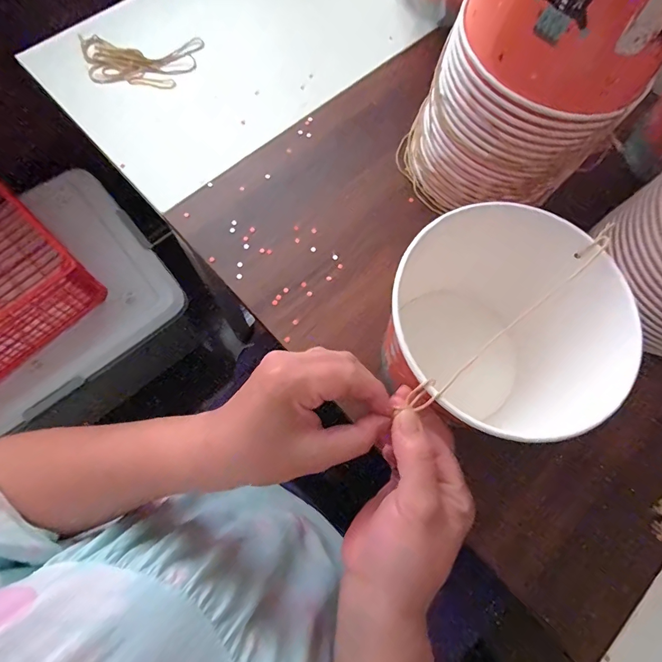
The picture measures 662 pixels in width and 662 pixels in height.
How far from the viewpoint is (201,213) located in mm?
420

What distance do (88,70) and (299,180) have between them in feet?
0.947

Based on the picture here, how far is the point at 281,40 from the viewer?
22.82 inches

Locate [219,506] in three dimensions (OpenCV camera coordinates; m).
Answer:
(-0.113, 0.178, 0.402)

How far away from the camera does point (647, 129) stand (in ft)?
1.494

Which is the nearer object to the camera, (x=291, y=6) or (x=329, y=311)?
(x=329, y=311)

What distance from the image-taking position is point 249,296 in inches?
15.47

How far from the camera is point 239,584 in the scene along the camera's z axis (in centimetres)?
27.5

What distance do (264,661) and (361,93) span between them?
545 mm

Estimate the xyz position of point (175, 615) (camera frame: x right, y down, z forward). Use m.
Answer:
(-0.085, 0.157, 0.218)

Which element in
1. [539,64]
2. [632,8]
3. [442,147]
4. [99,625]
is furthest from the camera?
[442,147]

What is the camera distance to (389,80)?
1.570ft

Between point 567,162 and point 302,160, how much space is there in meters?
0.263

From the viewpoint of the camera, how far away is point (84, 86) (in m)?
0.455

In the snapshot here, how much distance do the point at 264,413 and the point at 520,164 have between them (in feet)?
1.024

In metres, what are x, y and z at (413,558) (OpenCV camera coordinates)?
(0.044, 0.122, 0.213)

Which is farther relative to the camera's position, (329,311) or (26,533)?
(329,311)

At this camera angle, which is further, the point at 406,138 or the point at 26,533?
the point at 406,138

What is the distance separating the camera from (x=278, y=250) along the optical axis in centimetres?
40.7

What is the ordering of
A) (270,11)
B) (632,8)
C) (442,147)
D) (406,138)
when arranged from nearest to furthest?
(632,8), (442,147), (406,138), (270,11)

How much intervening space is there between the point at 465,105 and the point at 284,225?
199 millimetres

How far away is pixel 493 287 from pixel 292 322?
7.42 inches

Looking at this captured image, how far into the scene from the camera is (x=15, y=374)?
0.733 m
